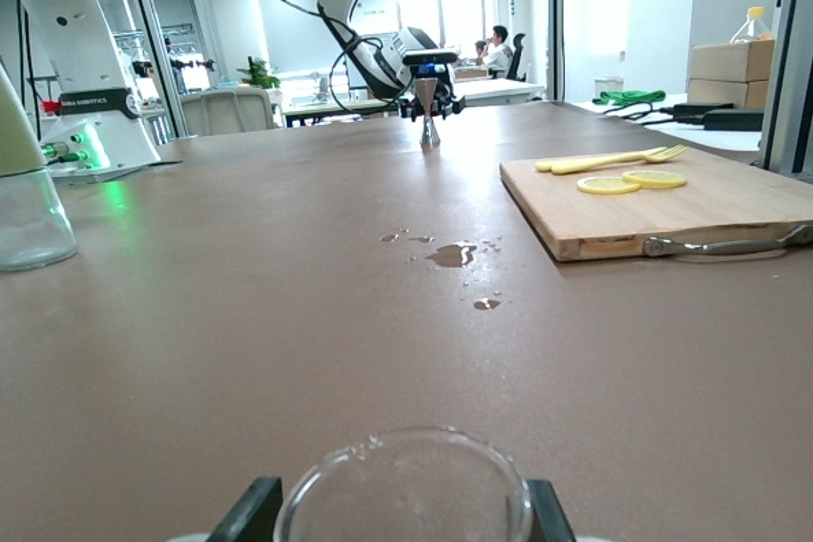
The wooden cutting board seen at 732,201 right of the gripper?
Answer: yes
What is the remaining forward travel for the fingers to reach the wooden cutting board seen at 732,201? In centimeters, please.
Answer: 27.0 centimeters
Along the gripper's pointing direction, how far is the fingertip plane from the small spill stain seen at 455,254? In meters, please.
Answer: 0.258 meters
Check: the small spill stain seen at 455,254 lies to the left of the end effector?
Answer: no
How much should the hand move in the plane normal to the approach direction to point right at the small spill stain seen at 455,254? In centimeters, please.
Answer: right by 2.4 centimeters, up by 7.0 centimeters
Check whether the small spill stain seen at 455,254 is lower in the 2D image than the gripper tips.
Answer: no
